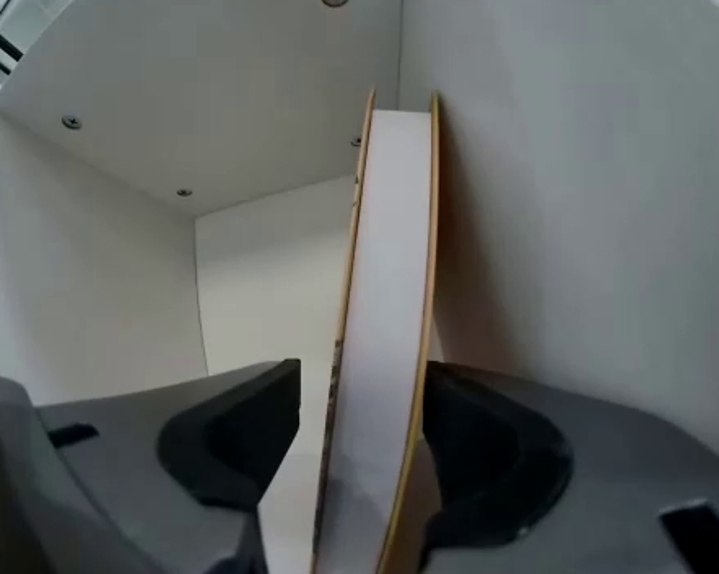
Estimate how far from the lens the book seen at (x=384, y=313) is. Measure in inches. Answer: About 3.5 in
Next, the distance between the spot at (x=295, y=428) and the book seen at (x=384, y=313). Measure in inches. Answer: About 2.4 in
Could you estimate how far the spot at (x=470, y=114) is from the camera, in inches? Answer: About 2.7 in
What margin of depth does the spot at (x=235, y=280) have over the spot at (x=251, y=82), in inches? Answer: About 5.7 in
